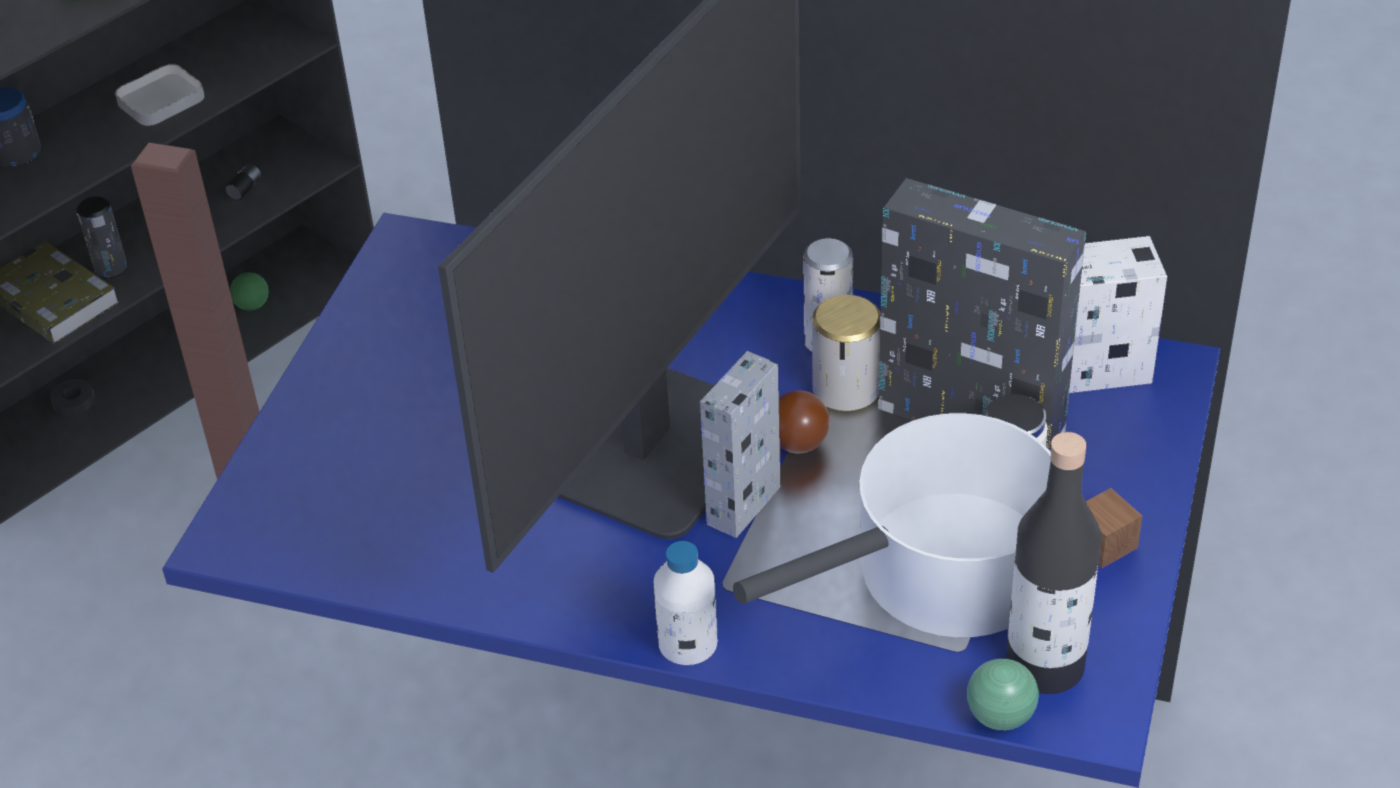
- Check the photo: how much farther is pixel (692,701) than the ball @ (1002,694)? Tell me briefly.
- Around 1.2 m, I think.
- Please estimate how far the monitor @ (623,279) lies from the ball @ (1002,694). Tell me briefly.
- Straight line: 0.5 m.
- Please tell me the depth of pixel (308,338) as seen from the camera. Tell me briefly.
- 2.5 m from the camera.
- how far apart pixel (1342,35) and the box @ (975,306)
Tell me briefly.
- Around 2.5 m, point to point.
